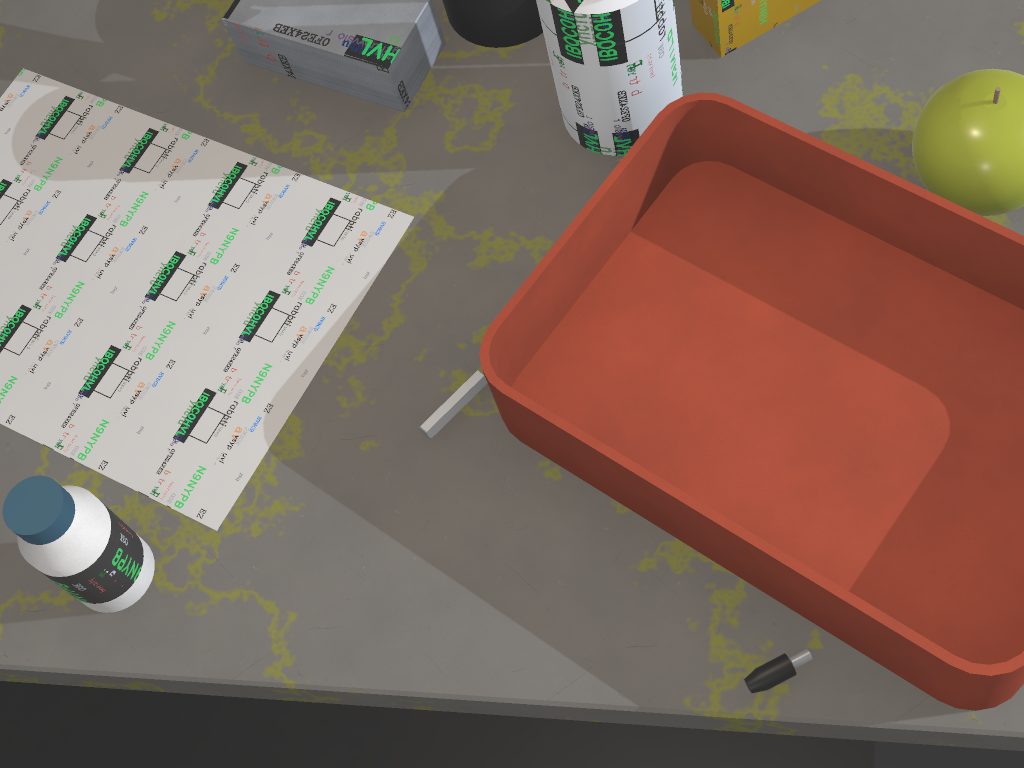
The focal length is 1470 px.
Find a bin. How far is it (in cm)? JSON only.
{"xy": [794, 384], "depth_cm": 75.1}
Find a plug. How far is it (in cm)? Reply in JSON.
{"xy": [776, 671], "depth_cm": 67.9}
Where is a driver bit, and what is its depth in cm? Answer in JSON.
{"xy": [453, 404], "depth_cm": 77.3}
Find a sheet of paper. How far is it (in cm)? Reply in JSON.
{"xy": [165, 292], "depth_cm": 84.7}
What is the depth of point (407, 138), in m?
0.87
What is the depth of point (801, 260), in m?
0.78
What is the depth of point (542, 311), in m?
0.77
